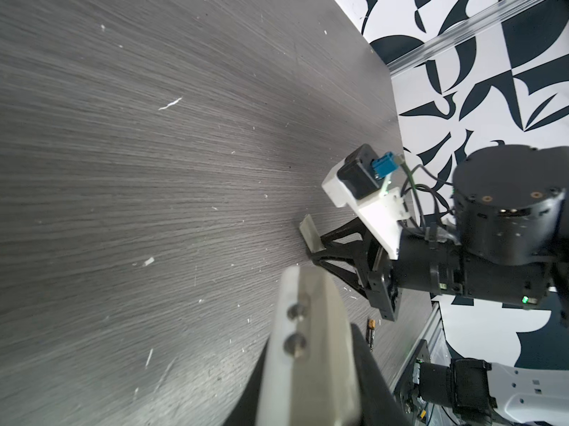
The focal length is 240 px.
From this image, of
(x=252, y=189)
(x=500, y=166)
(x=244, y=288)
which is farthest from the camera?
(x=252, y=189)

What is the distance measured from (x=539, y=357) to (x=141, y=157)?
91.4cm

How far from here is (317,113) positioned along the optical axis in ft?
1.19

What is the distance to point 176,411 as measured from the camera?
178 mm

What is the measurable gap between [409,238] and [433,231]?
2.2cm

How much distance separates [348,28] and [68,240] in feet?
1.98

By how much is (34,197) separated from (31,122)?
1.54 inches

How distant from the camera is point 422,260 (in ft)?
0.66

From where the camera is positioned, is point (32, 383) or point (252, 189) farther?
point (252, 189)

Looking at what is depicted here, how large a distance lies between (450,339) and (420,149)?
0.56 metres

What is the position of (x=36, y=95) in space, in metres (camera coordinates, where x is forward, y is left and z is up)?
(0.151, 0.138, 0.062)

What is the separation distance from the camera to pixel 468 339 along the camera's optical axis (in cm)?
64.8

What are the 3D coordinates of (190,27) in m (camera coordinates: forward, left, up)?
(0.225, 0.085, 0.159)

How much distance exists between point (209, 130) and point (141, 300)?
13.7 centimetres

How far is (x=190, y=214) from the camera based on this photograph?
0.664ft

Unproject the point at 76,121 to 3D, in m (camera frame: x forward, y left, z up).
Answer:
(0.162, 0.126, 0.053)

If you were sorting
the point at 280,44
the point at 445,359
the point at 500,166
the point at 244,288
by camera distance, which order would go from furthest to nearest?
the point at 445,359 > the point at 280,44 > the point at 244,288 > the point at 500,166

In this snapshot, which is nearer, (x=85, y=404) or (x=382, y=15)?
(x=85, y=404)

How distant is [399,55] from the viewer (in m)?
0.71

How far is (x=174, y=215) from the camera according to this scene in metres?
0.19

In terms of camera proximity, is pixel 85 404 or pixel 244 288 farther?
pixel 244 288

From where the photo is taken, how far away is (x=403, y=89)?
74.5cm

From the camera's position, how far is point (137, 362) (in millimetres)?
167
